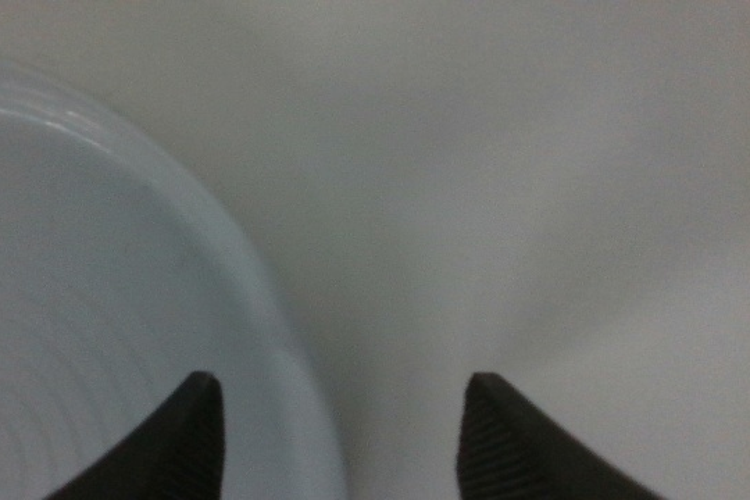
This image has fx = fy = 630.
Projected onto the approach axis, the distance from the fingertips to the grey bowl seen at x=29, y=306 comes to 4.6 centimetres.
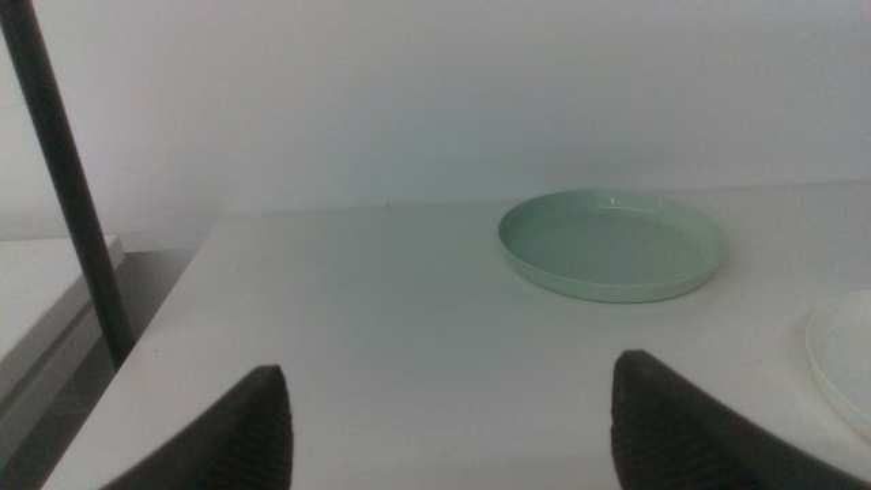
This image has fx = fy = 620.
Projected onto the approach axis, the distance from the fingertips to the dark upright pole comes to 26.4 centimetres.
